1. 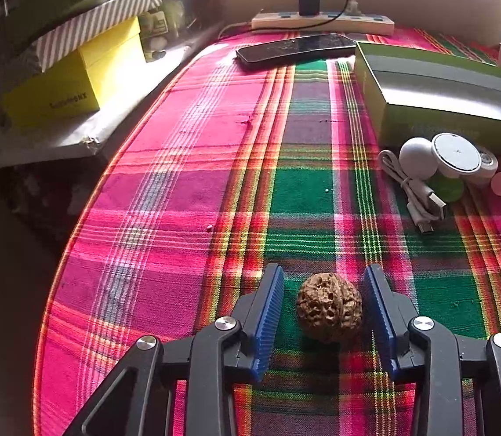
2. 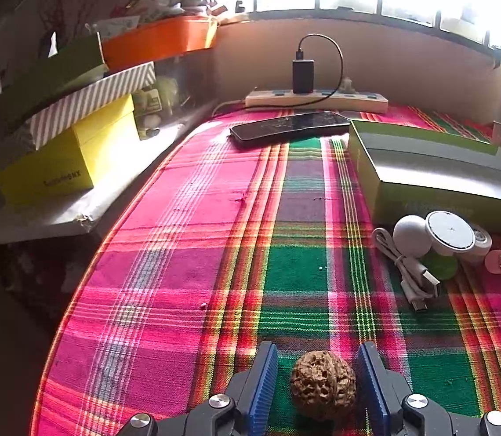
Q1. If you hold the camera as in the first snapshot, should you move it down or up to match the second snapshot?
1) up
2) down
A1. 1

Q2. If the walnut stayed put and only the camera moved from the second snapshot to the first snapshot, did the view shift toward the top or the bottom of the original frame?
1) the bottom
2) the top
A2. 1

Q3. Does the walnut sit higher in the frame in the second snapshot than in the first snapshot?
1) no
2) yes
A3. 1

